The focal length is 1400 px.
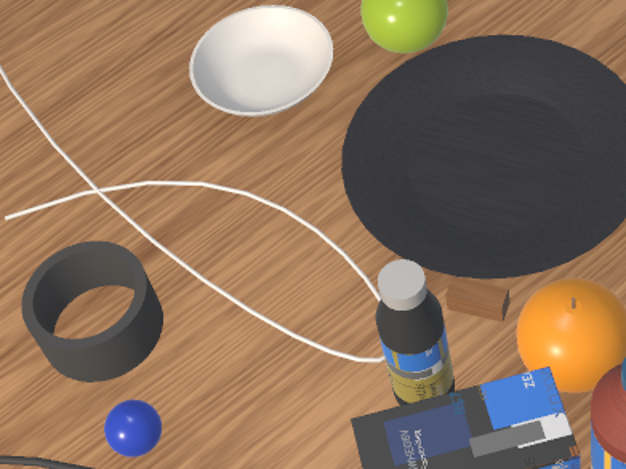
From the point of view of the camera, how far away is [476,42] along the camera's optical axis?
3.749ft

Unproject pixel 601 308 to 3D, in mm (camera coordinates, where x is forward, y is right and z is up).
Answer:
(920, 191, -49)

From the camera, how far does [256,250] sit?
42.56 inches

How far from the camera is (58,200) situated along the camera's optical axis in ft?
3.73

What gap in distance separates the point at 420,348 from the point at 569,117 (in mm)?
289

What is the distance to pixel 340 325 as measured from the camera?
3.377ft

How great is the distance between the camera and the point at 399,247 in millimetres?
1039

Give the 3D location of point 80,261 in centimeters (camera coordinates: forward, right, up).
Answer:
(105.7, -17.3, -2.0)

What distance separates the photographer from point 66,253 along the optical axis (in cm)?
104.9

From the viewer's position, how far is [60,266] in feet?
3.45

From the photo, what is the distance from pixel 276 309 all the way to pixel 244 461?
124 millimetres

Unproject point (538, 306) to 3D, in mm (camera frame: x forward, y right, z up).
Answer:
(932, 151, -48)

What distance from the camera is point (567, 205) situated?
41.34 inches

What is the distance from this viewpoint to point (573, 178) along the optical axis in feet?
3.49
